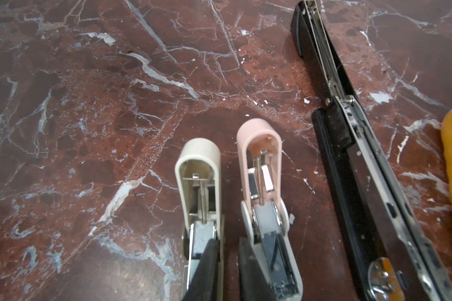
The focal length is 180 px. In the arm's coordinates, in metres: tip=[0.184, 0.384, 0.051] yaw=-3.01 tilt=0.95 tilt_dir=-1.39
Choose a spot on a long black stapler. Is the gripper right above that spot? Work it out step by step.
Long black stapler: pixel (361, 165)
Going straight down, the gripper lands at: (228, 246)
Offset right in the image ≈ 0.098 m
Offset up in the image ≈ 0.048 m
Image right, in the arm's axes = (cos(yaw), sin(yaw)) = (cos(-3.01), sin(-3.01)) = (-0.991, -0.131)
Image up, in the arm's axes = (-sin(yaw), cos(yaw)) = (0.131, -0.991)
Move = offset right × image right + offset up × image up = 0.098 × (-0.991, -0.131) + 0.048 × (0.131, -0.991) = (-0.091, -0.060) m
New position = tip + move = (0.184, 0.384) + (-0.091, -0.060) = (0.093, 0.324) m
Distance to move = √((-0.091)² + (-0.060)²) = 0.109 m
Lined up (within 0.02 m)? 0.109 ≥ 0.02, so no
